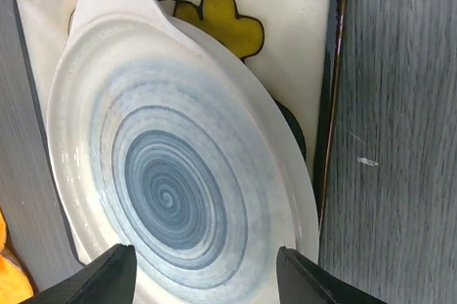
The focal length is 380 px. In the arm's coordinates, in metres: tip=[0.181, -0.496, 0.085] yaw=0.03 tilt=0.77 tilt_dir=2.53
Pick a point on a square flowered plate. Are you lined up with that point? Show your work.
Square flowered plate: at (291, 29)
Going straight down, the gripper lands at: (257, 217)
Error right in the picture ~ 0.004 m
Error up in the picture ~ 0.079 m
Picture right, in the arm's axes = (cos(yaw), sin(yaw)) = (cos(0.03), sin(0.03)) = (1.000, 0.030)
Picture up, in the arm's axes = (-sin(yaw), cos(yaw)) = (-0.030, 1.000)
Move = error right * picture right + error up * picture up = 0.004 * (1.000, 0.030) + 0.079 * (-0.030, 1.000) = (0.002, 0.079) m
Goal = tip + move = (0.181, -0.496) + (0.002, 0.079) = (0.183, -0.417) m
Length of the move = sqrt(0.002**2 + 0.079**2) = 0.079 m
Lined up (within 0.02 m)? 0.079 >= 0.02, so no
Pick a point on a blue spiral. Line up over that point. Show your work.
Blue spiral: at (169, 190)
Going straight down, the gripper lands at: (257, 217)
Error right in the picture ~ -0.056 m
Error up in the picture ~ -0.002 m
Picture right, in the arm's axes = (cos(yaw), sin(yaw)) = (cos(0.03), sin(0.03)) = (1.000, 0.030)
Picture up, in the arm's axes = (-sin(yaw), cos(yaw)) = (-0.030, 1.000)
Move = error right * picture right + error up * picture up = -0.056 * (1.000, 0.030) + (-0.002) * (-0.030, 1.000) = (-0.056, -0.004) m
Goal = tip + move = (0.181, -0.496) + (-0.056, -0.004) = (0.125, -0.500) m
Length of the move = sqrt((-0.056)**2 + (-0.004)**2) = 0.056 m
Lined up before the move (within 0.02 m)? 0.056 >= 0.02, so no
